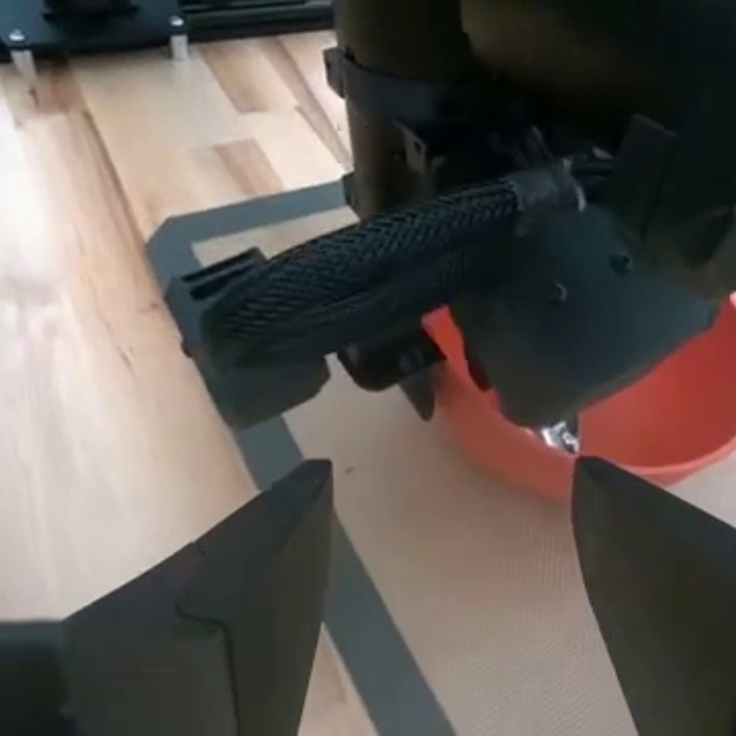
* **the red bowl @ (x=679, y=418) left-right offset from the jaws:** Right by 124 millimetres.
* **end effector advance needed to reach the red bowl @ (x=679, y=418):** 195 millimetres.
